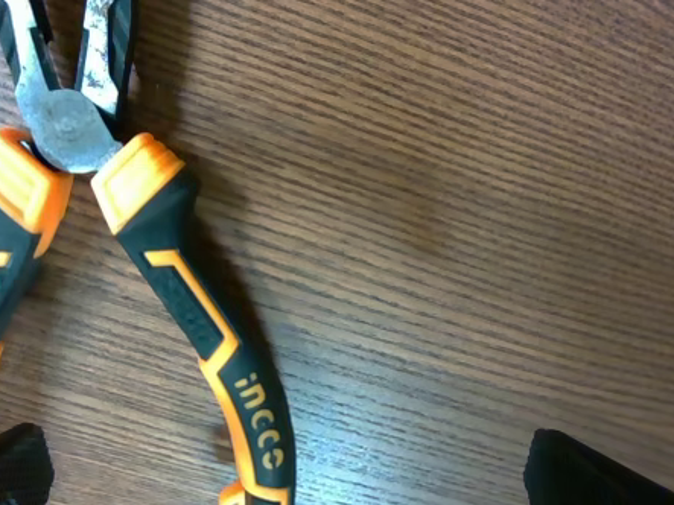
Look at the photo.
How far forward must the end effector still travel before its fingertips draw even with the pliers located at (11, 181)?
Answer: 2.2 centimetres
What is the lateral distance, with direction, from the gripper tips to the pliers located at (11, 181)?
a. right 5.4 centimetres
b. left 5.4 centimetres
Answer: b
Tool frame: the pliers located at (11, 181)'s up/down offset from the tool axis?
a. down 4.7 centimetres
b. up 4.7 centimetres
Answer: b
